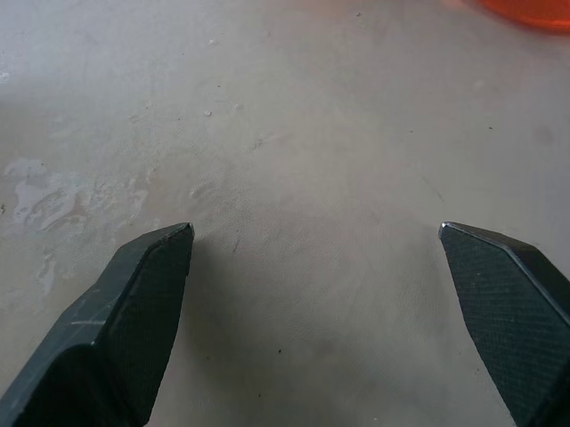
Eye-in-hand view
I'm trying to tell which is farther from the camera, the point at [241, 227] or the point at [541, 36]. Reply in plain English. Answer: My answer is the point at [541, 36].
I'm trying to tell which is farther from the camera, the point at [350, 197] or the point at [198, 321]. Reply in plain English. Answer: My answer is the point at [350, 197].
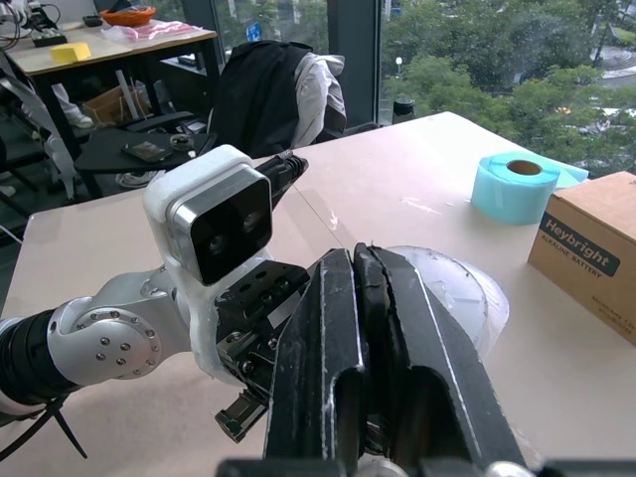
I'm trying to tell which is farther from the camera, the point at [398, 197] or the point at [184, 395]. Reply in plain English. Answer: My answer is the point at [398, 197].
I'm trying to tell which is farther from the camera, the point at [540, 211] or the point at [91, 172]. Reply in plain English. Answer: My answer is the point at [91, 172].
